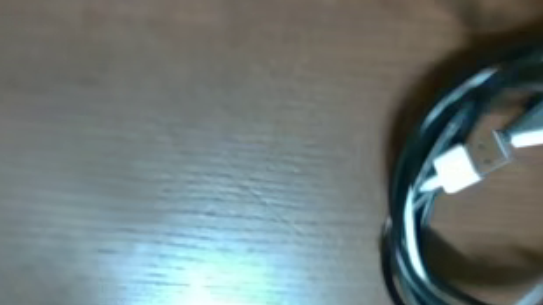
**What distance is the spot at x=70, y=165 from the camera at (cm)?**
21.1 cm, roughly.

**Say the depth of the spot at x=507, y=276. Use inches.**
Its depth is about 9.4 in.

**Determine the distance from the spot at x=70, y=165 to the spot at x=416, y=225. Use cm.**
Estimated: 12.7 cm.

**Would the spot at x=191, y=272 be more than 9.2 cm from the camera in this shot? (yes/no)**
yes

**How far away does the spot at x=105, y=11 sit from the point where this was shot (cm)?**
I'd say 19.9 cm.

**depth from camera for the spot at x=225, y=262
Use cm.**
22.5 cm.

